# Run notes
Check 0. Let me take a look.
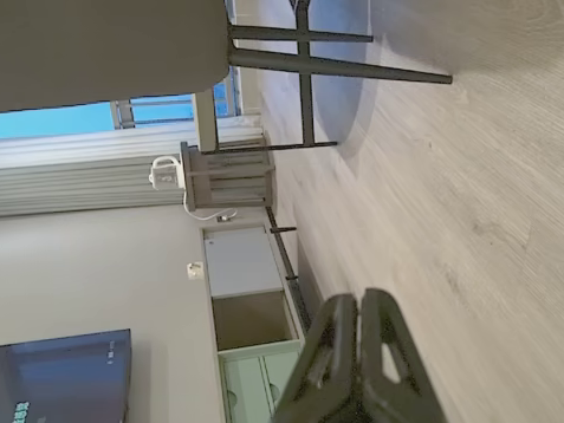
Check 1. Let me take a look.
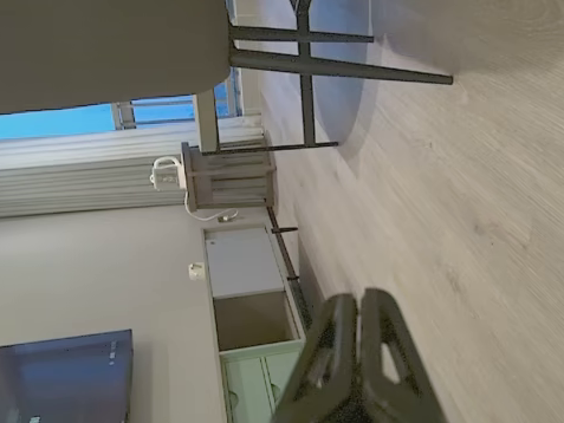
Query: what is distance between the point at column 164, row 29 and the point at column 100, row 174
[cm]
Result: 308
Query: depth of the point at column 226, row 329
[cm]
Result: 266
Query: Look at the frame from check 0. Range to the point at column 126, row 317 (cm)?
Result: 306
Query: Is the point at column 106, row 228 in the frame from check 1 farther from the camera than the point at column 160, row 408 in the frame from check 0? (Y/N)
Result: Y
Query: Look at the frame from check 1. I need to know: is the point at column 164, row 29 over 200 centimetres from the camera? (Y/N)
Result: N
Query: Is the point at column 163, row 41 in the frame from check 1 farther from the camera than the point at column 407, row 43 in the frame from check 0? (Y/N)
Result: N
